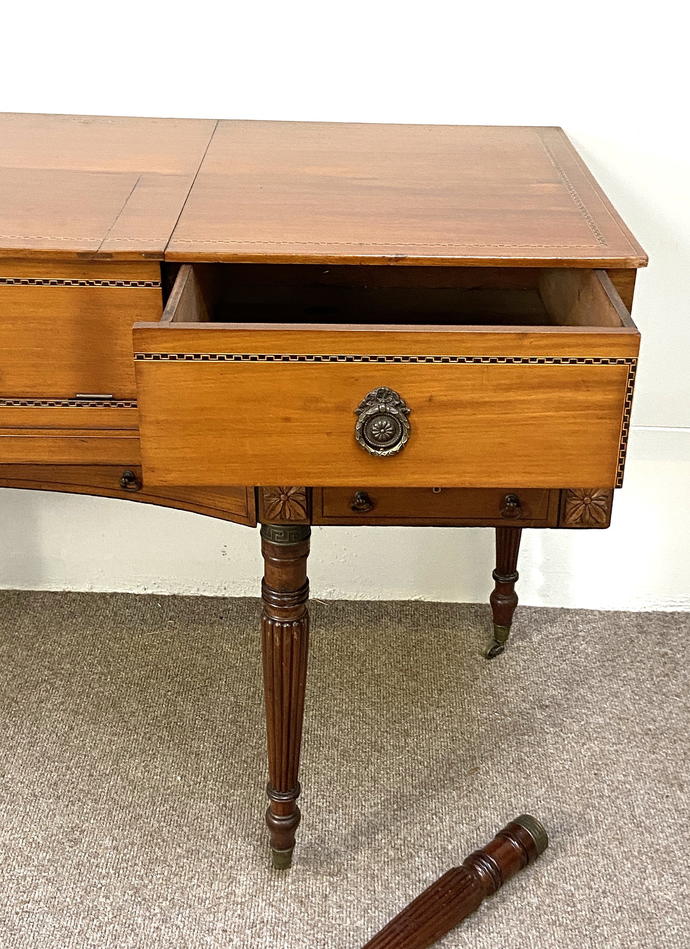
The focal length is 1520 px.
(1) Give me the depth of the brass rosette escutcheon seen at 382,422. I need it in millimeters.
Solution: 1771 mm.
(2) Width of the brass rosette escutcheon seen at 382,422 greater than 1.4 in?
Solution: Yes.
